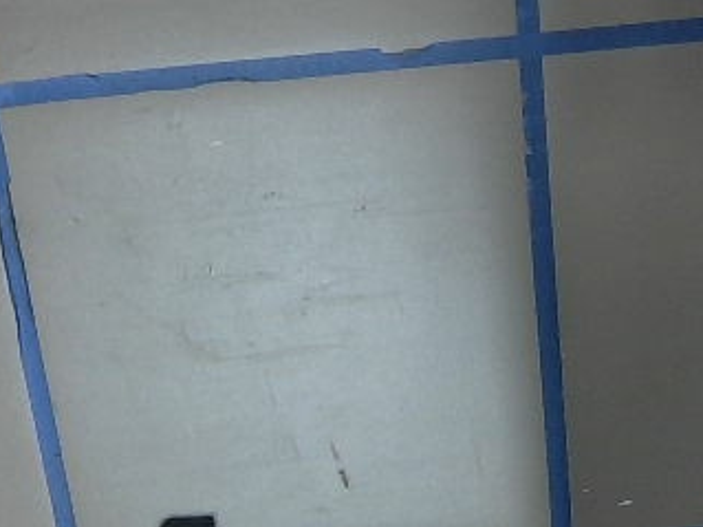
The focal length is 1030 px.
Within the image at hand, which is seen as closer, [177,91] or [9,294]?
[177,91]

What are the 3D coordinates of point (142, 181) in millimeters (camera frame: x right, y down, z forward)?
(-91, -36, 466)

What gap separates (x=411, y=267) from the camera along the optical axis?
46.2 cm

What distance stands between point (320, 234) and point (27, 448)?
0.576 ft

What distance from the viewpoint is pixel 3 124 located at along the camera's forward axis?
467 mm

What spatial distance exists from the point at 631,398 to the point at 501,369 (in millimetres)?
62

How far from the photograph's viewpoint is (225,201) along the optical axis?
18.27 inches

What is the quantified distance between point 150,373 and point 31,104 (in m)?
0.130

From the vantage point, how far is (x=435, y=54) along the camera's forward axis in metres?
0.439

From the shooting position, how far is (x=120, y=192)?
0.469m

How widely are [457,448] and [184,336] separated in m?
0.136

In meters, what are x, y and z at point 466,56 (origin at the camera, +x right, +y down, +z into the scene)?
(0.049, -0.088, 0.437)

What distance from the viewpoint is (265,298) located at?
47.3 cm

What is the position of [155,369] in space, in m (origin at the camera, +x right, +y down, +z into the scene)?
(-0.090, 0.049, 0.487)

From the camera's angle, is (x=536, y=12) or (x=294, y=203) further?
(x=294, y=203)

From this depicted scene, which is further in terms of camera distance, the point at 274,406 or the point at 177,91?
the point at 274,406

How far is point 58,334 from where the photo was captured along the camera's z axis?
0.488 metres

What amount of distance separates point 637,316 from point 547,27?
13.4 cm

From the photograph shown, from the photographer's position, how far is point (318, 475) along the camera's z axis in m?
0.491

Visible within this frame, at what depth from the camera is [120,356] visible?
0.487 metres

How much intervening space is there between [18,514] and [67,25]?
233 millimetres
